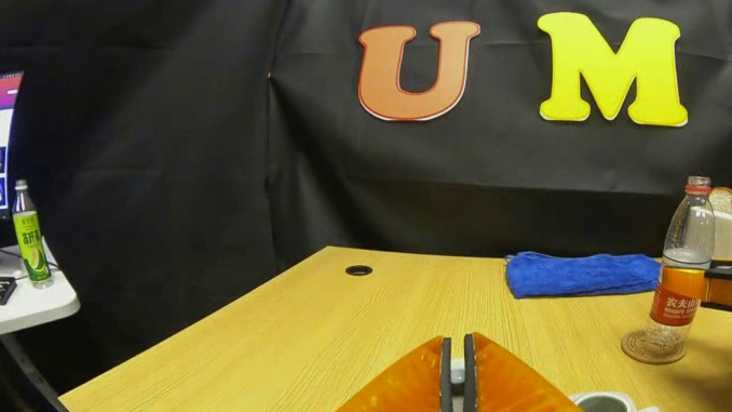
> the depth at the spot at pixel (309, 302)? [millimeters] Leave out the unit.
509
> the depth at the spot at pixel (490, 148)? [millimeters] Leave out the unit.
672
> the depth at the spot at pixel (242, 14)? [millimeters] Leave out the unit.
728
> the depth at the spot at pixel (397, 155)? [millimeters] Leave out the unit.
757
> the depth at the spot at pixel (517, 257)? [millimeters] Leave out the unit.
607
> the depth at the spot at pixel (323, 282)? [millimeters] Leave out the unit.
589
